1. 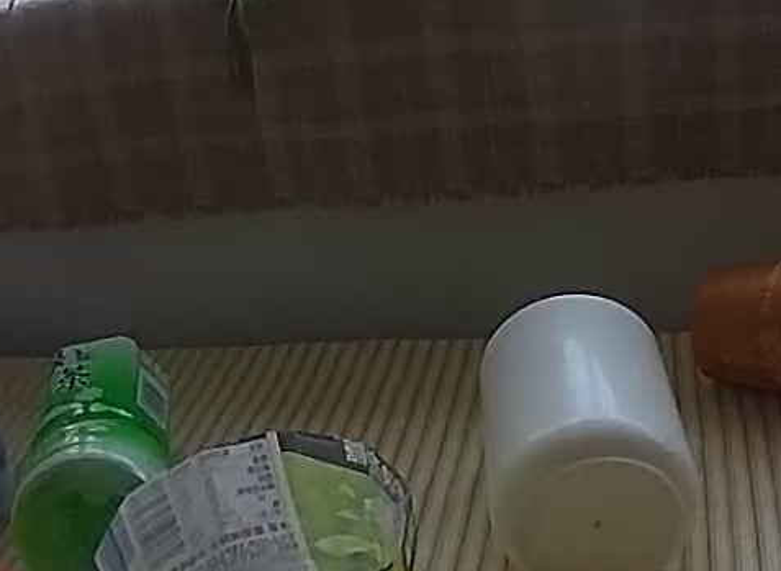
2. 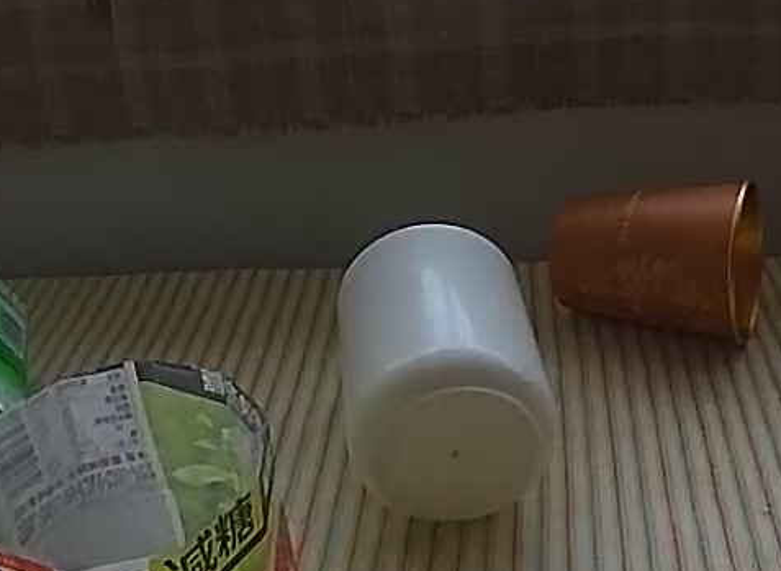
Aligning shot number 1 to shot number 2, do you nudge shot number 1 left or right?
left
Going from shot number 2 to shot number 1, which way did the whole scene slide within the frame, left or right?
right
